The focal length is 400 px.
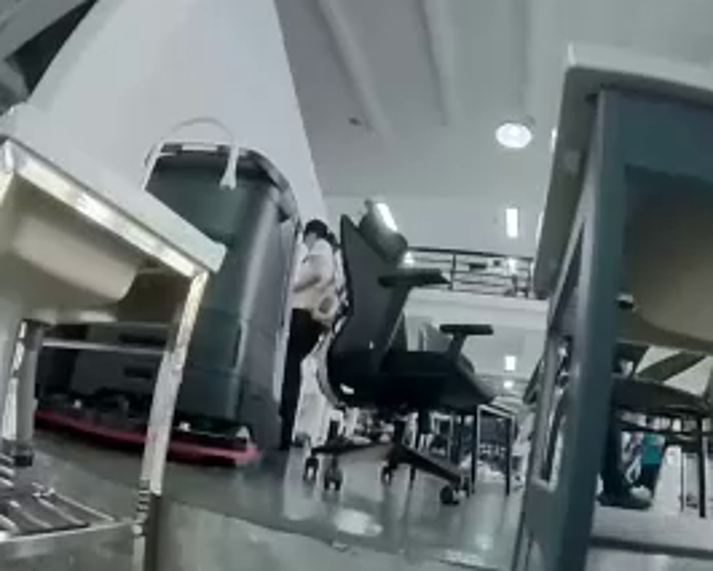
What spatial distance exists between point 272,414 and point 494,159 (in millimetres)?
6674

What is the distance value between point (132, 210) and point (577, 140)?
0.634 meters

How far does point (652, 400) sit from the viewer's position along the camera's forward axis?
745 mm

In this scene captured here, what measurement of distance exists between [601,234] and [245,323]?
3.966 ft

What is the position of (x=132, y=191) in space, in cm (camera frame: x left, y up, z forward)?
(35.5, 16.2, 66.6)

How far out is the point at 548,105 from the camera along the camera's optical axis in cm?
625.5

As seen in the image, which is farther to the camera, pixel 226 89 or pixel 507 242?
pixel 507 242

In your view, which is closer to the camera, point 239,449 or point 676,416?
point 676,416

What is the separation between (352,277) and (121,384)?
0.825 meters

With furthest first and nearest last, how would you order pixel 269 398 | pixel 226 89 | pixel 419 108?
pixel 419 108 > pixel 226 89 > pixel 269 398

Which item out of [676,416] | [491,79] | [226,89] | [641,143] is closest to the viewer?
[641,143]

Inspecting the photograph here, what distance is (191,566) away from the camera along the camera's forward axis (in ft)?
2.036

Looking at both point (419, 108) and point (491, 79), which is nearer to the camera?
point (491, 79)

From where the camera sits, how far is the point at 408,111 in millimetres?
7266

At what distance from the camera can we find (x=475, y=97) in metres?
6.729

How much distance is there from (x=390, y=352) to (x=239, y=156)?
0.822 meters

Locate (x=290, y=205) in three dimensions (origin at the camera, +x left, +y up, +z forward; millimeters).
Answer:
(238, 294, 1572)

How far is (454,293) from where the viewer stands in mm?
6467

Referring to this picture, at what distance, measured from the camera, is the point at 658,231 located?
0.273 m

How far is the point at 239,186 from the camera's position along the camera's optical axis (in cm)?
145.7

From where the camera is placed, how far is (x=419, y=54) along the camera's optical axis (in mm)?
6485

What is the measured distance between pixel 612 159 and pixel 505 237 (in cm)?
719.4

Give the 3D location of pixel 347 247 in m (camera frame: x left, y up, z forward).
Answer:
(0.035, 0.138, 1.569)
